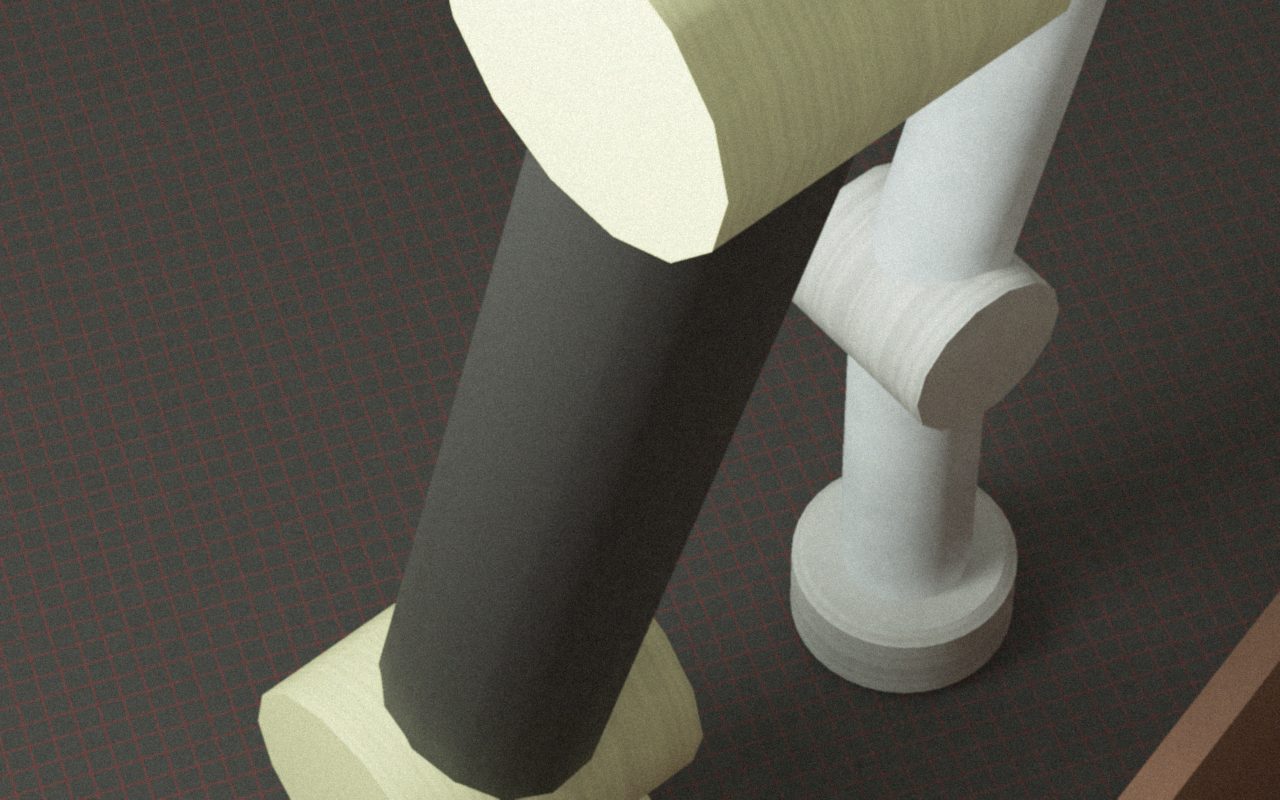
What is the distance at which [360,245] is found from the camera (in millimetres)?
1541

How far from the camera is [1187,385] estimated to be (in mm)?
1500

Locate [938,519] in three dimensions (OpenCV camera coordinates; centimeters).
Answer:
(9.5, 3.8, 137.0)

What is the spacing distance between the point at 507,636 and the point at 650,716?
141mm

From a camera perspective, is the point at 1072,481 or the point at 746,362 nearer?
the point at 746,362

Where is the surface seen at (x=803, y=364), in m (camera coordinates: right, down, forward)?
(0.058, -0.012, 1.507)

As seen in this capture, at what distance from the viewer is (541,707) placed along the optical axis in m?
1.161

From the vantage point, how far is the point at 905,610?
1403 millimetres

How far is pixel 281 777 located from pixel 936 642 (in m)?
0.235

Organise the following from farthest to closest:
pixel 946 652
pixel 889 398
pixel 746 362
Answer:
1. pixel 946 652
2. pixel 889 398
3. pixel 746 362

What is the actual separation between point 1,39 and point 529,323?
26.29 inches

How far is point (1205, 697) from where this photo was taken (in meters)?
1.162

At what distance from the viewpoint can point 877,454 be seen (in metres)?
1.346

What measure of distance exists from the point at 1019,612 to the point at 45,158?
400 millimetres

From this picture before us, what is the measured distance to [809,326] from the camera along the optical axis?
151.7 cm

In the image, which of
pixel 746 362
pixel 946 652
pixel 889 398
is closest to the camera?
pixel 746 362

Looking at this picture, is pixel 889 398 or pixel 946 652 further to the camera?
pixel 946 652

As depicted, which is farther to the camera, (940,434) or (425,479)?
(425,479)

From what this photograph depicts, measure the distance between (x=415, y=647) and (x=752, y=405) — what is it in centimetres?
34.5

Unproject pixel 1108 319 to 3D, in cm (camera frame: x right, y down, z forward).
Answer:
(16.6, -2.9, 151.8)

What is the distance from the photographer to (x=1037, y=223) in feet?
5.065

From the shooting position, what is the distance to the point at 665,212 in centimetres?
85.3

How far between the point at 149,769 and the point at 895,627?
25.0cm
